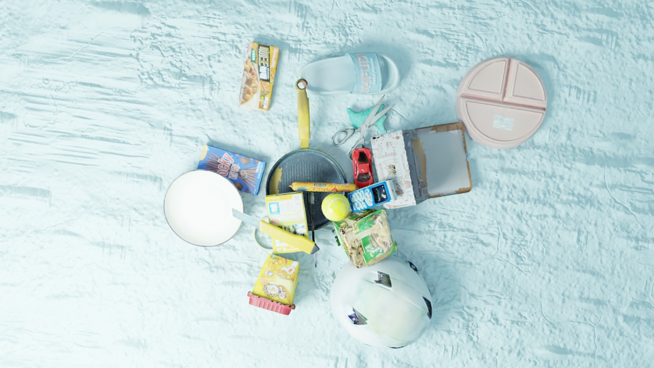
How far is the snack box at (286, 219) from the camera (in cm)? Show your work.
Opposite edges: (283, 193), (292, 252)
Real size across the view ≈ 14.0 cm
Apparent size = sqrt((292 - 283)^2 + (252 - 193)^2) = 60 px
Focal length ≈ 470 px
Depth = focal length * real size / apparent size = 470 * 14.0 / 60 = 109.7 cm
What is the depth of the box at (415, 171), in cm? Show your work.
Opposite edges: (376, 172), (466, 158)
Real size across the view ≈ 22.0 cm
Apparent size = sqrt((466 - 376)^2 + (172 - 158)^2) = 91 px
Depth = focal length * real size / apparent size = 470 * 22.0 / 91 = 113.6 cm
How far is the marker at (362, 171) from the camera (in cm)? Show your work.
Opposite edges: (360, 148), (364, 187)
Real size across the view ≈ 9.5 cm
Apparent size = sqrt((364 - 360)^2 + (187 - 148)^2) = 39 px
Depth = focal length * real size / apparent size = 470 * 9.5 / 39 = 114.5 cm
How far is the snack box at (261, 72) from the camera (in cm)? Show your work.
Opposite edges: (264, 44), (253, 108)
Real size across the view ≈ 15.7 cm
Apparent size = sqrt((264 - 253)^2 + (108 - 44)^2) = 65 px
Depth = focal length * real size / apparent size = 470 * 15.7 / 65 = 113.5 cm
